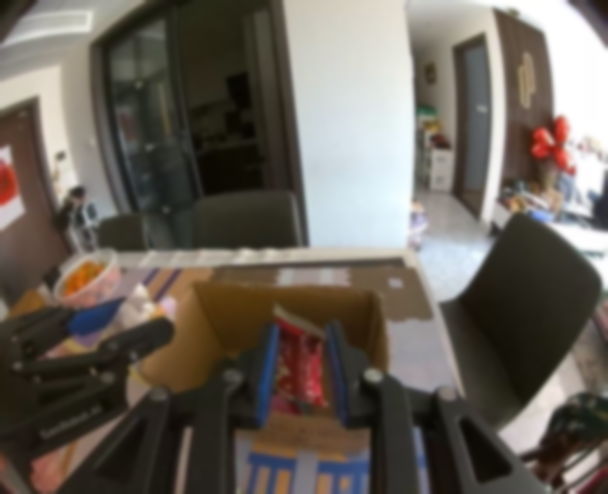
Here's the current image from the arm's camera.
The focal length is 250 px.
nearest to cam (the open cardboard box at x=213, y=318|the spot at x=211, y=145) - the open cardboard box at x=213, y=318
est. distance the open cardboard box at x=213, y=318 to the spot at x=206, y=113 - 371cm
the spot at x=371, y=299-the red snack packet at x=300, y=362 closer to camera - the red snack packet at x=300, y=362
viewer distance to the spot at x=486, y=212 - 203cm
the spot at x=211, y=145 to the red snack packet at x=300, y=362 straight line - 373cm
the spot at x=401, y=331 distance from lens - 38cm
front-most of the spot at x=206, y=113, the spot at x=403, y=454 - the spot at x=403, y=454
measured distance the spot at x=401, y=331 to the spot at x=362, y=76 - 115cm
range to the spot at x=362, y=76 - 97cm
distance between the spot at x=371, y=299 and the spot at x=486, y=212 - 256cm
